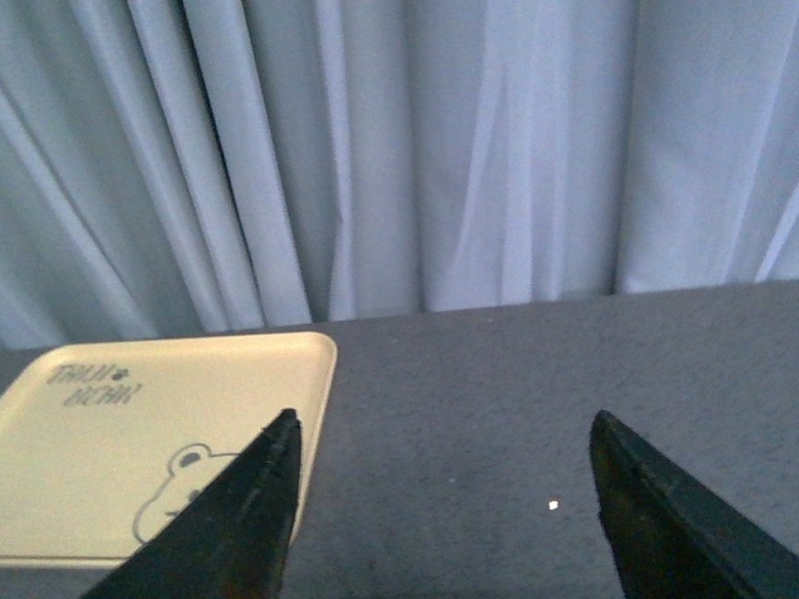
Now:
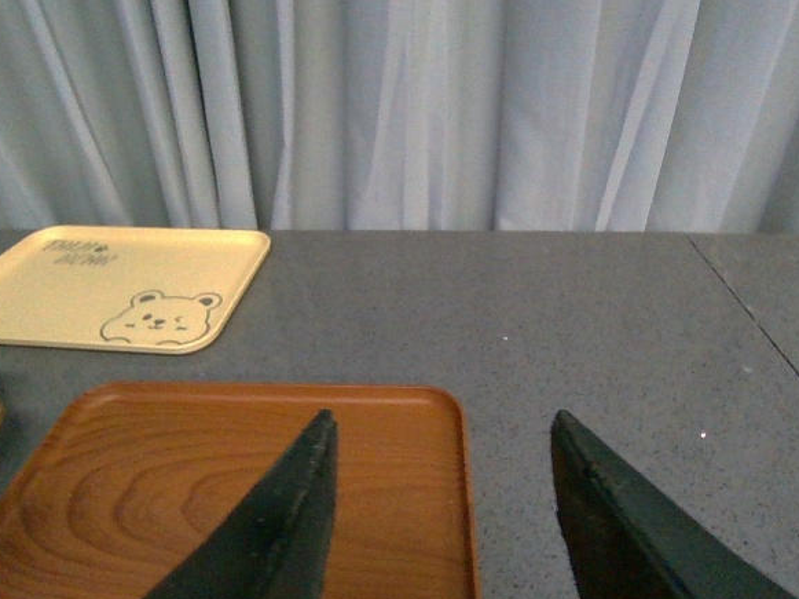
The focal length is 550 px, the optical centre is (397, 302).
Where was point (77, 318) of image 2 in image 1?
[101, 505]
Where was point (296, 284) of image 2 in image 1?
[384, 413]
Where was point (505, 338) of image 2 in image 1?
hidden
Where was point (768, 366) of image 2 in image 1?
out of view
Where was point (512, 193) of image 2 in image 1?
[646, 247]
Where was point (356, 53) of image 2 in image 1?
[435, 92]
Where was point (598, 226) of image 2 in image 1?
[760, 275]
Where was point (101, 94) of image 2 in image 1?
[95, 182]
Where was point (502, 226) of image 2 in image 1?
[631, 288]
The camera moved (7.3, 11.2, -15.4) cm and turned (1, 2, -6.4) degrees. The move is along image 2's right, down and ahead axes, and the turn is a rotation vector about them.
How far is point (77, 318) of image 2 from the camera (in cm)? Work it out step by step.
In image 1: (101, 505)
Lens distortion: small
With the camera's turn undone = (101, 505) rotated by (-1, -2, 6.4) degrees = (52, 484)
Shift in y = 484 - 318 = 166 px
Pixels from centre = 484 - 302 = 182 px
Depth = (focal length * move down - pixels from centre * move ahead) / shift = (550 * 11.2 - 182 * (-15.4)) / 166 = (6160 - (-2802.8)) / 166 = 8962.8 / 166 = 54.0 cm
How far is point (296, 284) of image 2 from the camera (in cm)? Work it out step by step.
In image 1: (384, 413)
Lens distortion: small
With the camera's turn undone = (384, 413) rotated by (-1, -2, 6.4) degrees = (352, 420)
Shift in y = 420 - 284 = 136 px
Pixels from centre = 420 - 302 = 118 px
Depth = (focal length * move down - pixels from centre * move ahead) / shift = (550 * 11.2 - 118 * (-15.4)) / 136 = (6160 - (-1817.2)) / 136 = 7977.2 / 136 = 58.7 cm
